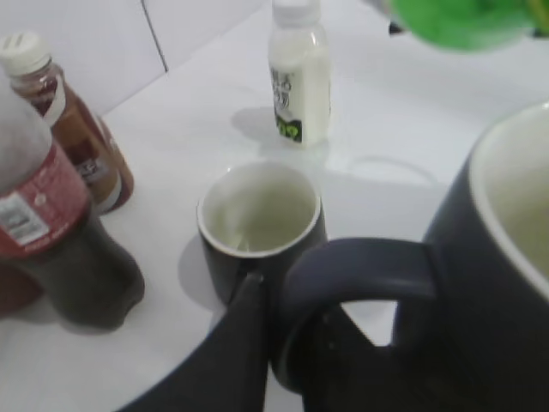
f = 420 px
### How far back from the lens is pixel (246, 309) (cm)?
9.4 cm

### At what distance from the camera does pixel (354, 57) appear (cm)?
52.6 cm

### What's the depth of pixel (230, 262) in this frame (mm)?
267 mm

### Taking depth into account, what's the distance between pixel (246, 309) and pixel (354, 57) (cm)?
48.4 cm

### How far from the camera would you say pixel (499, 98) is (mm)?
450 mm

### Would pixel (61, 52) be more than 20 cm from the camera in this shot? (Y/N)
Y

